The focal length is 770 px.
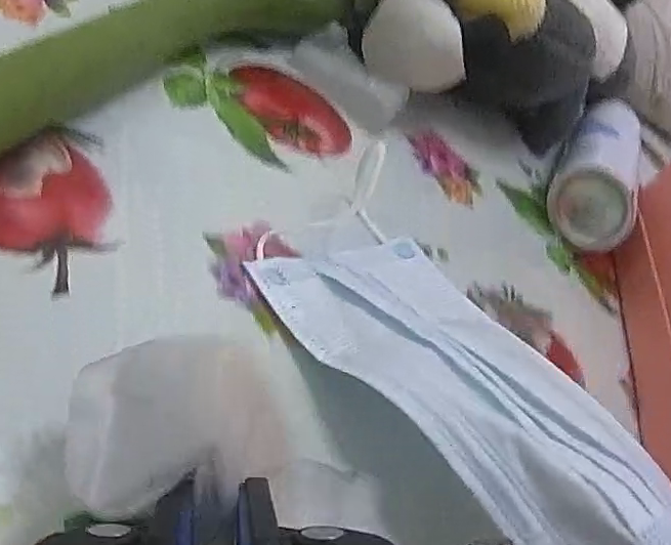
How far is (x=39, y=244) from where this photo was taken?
22.4cm

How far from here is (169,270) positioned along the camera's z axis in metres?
0.25

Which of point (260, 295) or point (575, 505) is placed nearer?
point (575, 505)

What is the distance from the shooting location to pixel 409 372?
23.5cm

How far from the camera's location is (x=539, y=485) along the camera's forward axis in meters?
0.21

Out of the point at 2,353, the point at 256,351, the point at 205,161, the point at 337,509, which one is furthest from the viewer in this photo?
the point at 205,161

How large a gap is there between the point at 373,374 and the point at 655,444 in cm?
20.6

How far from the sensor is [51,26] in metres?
0.31

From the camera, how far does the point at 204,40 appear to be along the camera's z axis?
37.0cm

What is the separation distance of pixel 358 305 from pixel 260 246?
4.9 cm

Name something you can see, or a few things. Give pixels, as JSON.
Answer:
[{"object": "clear plastic packet", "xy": [166, 428]}]

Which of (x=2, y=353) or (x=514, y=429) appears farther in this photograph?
(x=514, y=429)

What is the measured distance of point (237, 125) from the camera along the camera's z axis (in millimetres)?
336

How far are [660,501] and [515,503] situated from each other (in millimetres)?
46

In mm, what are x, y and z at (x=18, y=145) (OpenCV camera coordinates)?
(-108, -45, 246)

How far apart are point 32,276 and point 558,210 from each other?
0.35 meters

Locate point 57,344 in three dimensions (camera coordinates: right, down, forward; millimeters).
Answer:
(-77, 20, 204)

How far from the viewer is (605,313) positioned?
44.9 centimetres
